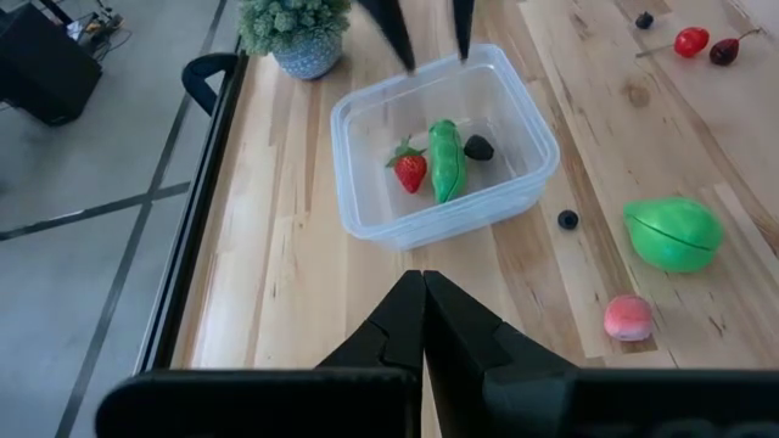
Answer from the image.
To swap the small dark berry seen at [569, 218] and the green vegetable seen at [447, 156], which way should someone at the camera slide the green vegetable seen at [447, 156], right or left?
right
On which side should I place a label so it stays clear of the small dark berry seen at [569, 218], left or right?
left
